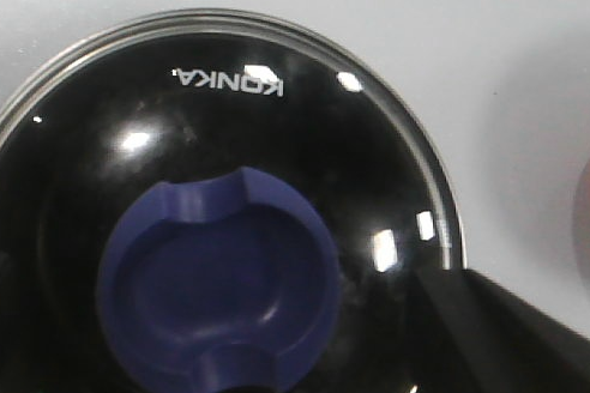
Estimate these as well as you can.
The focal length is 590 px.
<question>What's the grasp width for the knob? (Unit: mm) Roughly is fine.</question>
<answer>approx. 60mm</answer>
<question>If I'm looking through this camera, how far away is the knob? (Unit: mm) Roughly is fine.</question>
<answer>approx. 148mm</answer>
